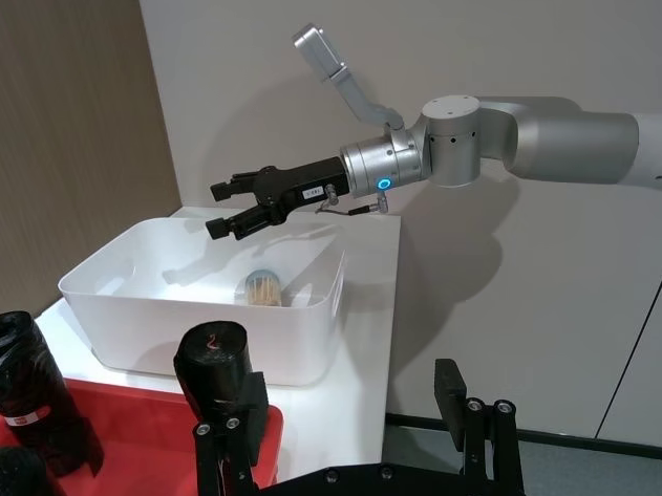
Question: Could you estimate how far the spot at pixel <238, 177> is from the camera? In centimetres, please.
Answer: 46.8 centimetres.

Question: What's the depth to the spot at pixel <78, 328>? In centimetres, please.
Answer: 55.4 centimetres.

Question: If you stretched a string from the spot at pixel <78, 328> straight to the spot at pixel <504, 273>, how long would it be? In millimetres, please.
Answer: 774 millimetres.

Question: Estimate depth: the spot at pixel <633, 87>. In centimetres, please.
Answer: 68.1 centimetres.

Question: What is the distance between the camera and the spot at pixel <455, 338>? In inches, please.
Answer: 38.0 inches.

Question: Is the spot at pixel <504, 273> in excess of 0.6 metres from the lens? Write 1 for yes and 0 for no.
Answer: 1

